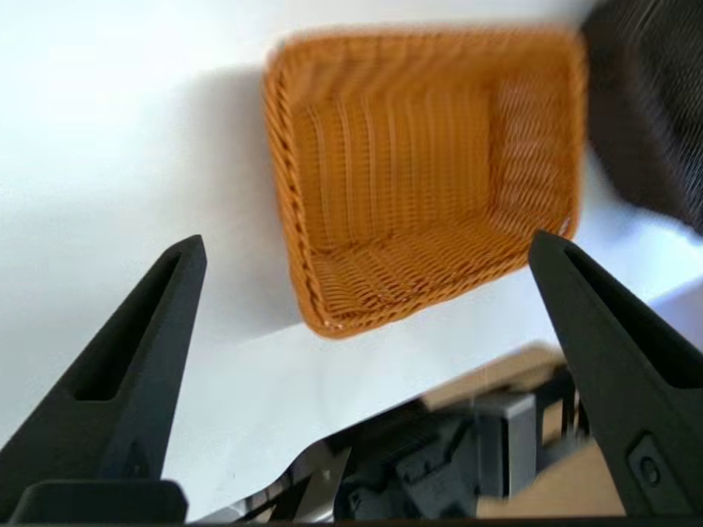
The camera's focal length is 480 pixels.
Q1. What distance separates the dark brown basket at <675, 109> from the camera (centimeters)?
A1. 61.9 cm

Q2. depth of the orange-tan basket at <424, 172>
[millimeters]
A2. 449 mm

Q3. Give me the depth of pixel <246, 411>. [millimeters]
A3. 407 mm

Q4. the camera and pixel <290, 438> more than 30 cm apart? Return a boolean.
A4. true

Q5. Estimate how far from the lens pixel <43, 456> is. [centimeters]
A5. 6.4 cm

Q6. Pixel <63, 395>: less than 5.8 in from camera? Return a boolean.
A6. true

